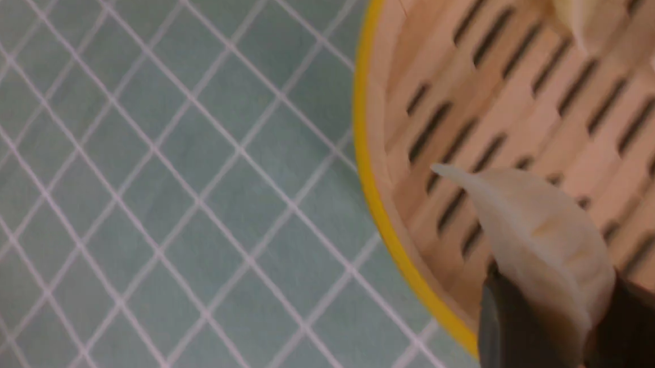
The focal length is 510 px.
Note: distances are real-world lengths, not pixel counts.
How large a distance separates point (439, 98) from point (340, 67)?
0.298ft

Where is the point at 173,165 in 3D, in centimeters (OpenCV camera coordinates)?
(-9.8, -1.2, 33.4)

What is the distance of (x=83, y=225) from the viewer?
14.04 inches

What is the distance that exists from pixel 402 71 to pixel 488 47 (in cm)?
4.1

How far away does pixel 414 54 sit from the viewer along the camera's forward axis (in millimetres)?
218

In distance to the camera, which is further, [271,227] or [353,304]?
[271,227]

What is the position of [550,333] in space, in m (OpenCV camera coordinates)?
(0.044, 0.030, 0.100)

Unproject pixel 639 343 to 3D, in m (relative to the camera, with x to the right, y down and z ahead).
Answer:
(0.054, 0.028, 0.086)

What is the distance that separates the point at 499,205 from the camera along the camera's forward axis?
0.351ft

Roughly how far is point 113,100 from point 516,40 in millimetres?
270

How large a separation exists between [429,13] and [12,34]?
356mm

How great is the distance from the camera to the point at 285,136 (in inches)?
12.00

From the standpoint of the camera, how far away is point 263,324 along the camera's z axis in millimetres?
291

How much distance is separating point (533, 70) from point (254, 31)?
0.18 meters

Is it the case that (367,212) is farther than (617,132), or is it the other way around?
(367,212)

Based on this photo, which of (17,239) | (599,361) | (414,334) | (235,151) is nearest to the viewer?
(599,361)

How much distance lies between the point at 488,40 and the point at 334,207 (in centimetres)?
11.9

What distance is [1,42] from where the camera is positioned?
1.380ft

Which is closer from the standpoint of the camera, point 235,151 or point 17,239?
point 235,151

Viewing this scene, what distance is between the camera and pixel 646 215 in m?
0.20

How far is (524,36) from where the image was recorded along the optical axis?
0.22 m

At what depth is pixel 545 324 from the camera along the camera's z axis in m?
0.10

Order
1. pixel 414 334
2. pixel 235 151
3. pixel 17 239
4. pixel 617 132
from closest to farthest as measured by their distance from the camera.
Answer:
pixel 617 132, pixel 414 334, pixel 235 151, pixel 17 239
